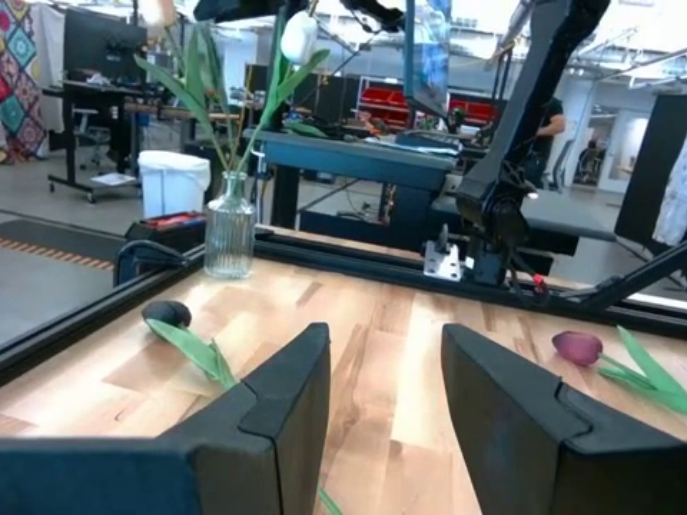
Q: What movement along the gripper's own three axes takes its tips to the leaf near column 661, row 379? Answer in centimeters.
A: 28.1 cm right, then 19.3 cm down, then 26.7 cm forward
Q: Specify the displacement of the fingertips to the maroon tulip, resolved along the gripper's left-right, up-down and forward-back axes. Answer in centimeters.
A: 22.9 cm right, then 18.9 cm down, then 32.3 cm forward
